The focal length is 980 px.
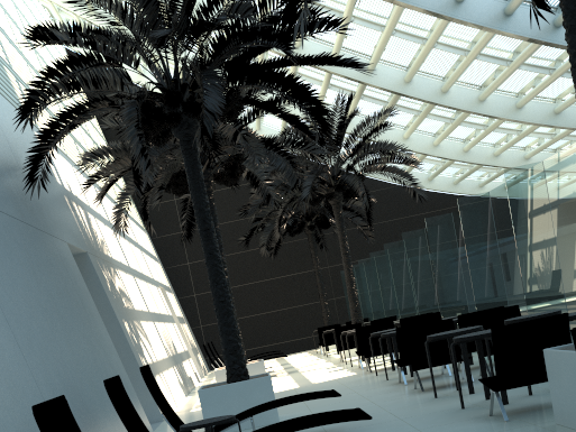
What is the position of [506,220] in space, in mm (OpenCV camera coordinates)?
(3280, 113, 15404)

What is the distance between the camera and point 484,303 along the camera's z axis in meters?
16.0

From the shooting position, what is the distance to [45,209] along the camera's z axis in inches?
587

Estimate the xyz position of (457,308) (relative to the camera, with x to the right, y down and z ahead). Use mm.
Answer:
(3188, 1735, 18809)

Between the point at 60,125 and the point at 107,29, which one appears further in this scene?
the point at 107,29

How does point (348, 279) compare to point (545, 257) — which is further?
point (348, 279)

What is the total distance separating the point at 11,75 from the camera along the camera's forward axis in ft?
60.5

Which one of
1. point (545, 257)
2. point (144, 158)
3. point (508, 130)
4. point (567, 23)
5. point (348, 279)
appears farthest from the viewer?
point (508, 130)

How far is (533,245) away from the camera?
43.4 feet

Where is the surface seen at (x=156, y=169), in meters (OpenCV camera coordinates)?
(-2.32, -0.79, 17.80)

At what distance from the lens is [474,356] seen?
17917mm

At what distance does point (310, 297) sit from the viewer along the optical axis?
126 feet

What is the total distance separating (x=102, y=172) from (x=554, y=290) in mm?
8823

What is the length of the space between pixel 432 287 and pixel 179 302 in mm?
17936

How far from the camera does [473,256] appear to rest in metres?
16.1

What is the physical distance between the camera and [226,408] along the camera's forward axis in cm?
1288

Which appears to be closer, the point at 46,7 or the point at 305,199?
the point at 305,199

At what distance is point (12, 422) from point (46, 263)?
5310mm

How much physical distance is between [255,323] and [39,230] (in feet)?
82.0

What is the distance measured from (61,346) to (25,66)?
11809 mm

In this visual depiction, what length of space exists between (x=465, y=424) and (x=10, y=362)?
431cm

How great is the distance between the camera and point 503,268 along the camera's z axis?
52.4ft

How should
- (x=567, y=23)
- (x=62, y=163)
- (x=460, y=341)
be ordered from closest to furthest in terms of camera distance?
(x=567, y=23)
(x=460, y=341)
(x=62, y=163)
